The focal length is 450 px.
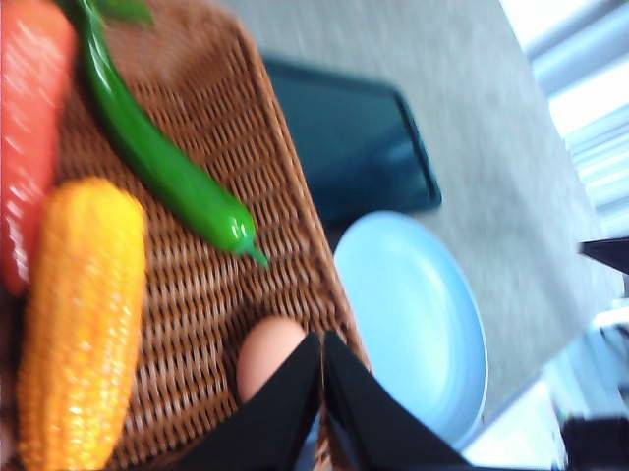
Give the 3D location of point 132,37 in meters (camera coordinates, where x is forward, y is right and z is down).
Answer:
(0.280, -0.122, -0.123)

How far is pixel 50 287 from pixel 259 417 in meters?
0.152

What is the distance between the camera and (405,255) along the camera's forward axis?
43.8cm

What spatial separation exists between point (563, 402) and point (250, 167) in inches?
19.12

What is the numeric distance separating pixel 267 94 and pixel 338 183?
12.8 centimetres

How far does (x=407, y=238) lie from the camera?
1.444 ft

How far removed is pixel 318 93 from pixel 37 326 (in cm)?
32.2

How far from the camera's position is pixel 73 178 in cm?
25.1

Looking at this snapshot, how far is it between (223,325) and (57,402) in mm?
111

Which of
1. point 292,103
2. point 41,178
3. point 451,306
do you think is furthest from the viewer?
point 451,306

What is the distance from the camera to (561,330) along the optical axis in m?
0.617

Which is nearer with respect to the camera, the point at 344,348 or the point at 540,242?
the point at 344,348

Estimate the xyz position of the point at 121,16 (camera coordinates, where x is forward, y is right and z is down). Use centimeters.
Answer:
(25.6, -11.7, -12.5)

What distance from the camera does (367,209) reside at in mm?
421

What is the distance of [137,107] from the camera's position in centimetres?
26.3

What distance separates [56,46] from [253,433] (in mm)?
221

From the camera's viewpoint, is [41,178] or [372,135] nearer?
[41,178]

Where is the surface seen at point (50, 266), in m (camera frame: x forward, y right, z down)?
(0.193, -0.119, 0.014)

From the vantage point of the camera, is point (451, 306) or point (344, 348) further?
point (451, 306)

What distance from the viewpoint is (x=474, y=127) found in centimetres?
66.1

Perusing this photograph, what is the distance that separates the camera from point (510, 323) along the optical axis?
0.532m

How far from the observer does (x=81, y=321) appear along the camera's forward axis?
0.614 ft

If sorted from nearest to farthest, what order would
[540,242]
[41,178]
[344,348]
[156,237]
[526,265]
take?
[344,348], [41,178], [156,237], [526,265], [540,242]
